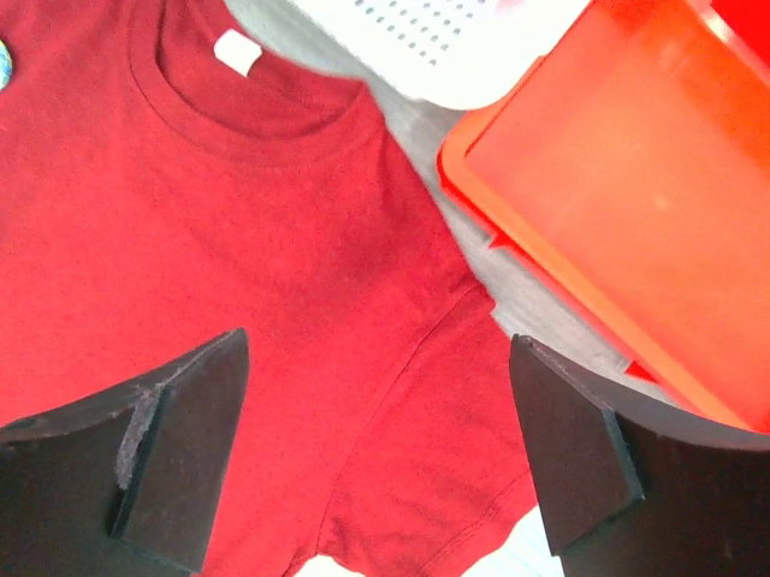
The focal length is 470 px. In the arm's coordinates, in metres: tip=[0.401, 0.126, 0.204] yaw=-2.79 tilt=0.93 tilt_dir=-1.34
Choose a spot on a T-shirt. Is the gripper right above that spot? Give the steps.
T-shirt: at (188, 201)
Going straight down, the gripper lands at: (340, 325)
Error right in the image ≈ -0.105 m
Error up in the image ≈ 0.083 m
Image right, in the arm's axes = (cos(yaw), sin(yaw)) = (cos(-2.79), sin(-2.79)) = (-0.939, -0.344)
Image up, in the arm's axes = (-sin(yaw), cos(yaw)) = (0.344, -0.939)
Move = error right * image right + error up * image up = -0.105 * (-0.939, -0.344) + 0.083 * (0.344, -0.939) = (0.127, -0.042) m
Target = tip + move = (0.401, 0.126) + (0.127, -0.042) = (0.528, 0.084) m
Distance to move = sqrt(0.127^2 + (-0.042)^2) = 0.134 m
Lined up (within 0.02 m)? 0.134 >= 0.02, so no
